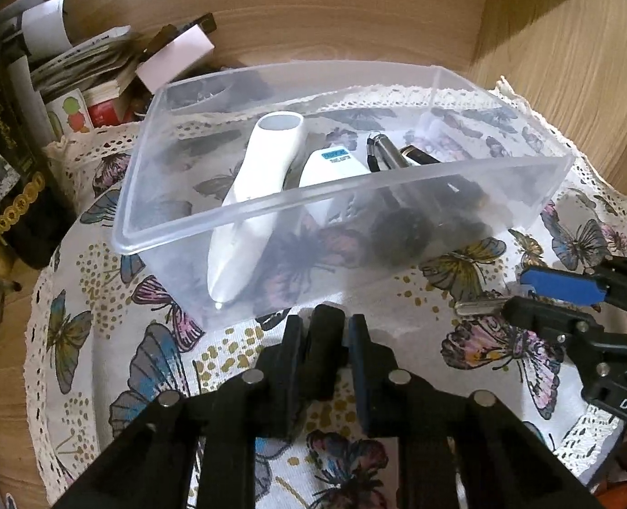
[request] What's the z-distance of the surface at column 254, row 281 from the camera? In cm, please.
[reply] 10.5 centimetres
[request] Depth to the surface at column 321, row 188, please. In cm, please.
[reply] 7.8 centimetres
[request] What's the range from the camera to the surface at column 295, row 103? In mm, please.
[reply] 216 millimetres
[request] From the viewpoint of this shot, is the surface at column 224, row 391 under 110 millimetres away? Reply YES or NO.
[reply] YES
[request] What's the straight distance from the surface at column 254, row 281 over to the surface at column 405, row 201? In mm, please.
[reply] 64 millimetres
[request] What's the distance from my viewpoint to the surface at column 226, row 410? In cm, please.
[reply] 6.4 centimetres
